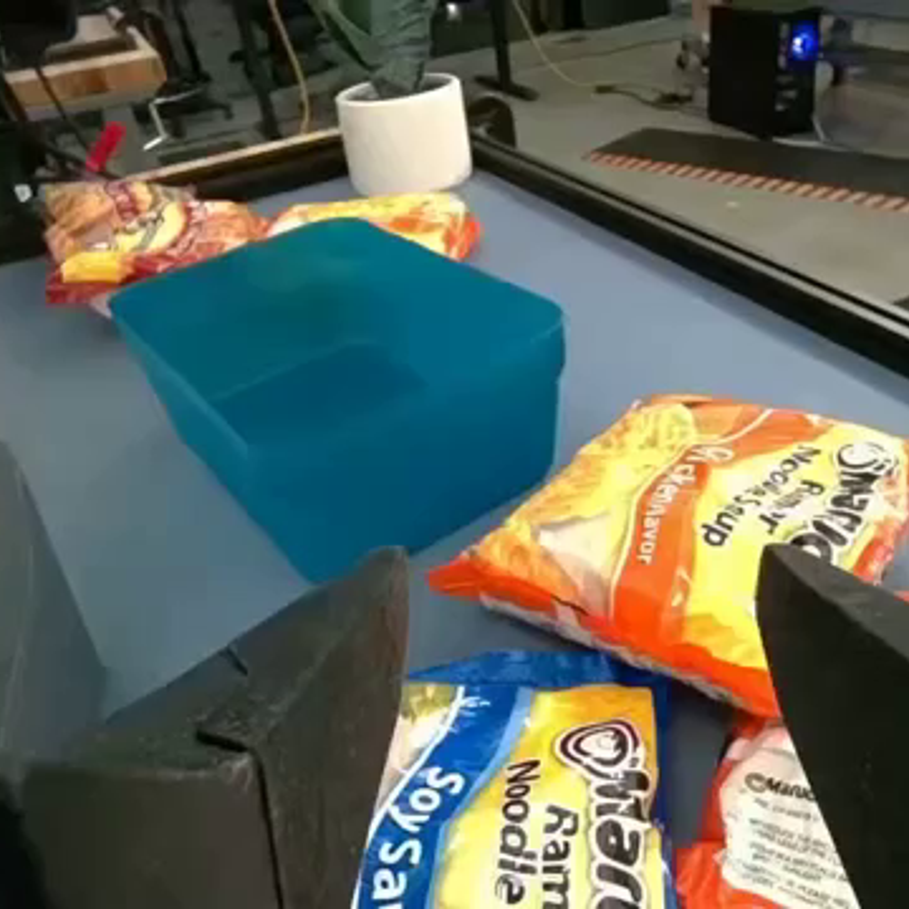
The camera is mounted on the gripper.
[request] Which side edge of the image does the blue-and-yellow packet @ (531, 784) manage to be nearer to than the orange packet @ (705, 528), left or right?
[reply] left
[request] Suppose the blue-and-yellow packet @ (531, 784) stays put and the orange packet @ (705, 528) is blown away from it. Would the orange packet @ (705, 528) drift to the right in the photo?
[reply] yes
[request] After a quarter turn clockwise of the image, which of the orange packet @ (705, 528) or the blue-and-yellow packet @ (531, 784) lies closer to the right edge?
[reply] the orange packet
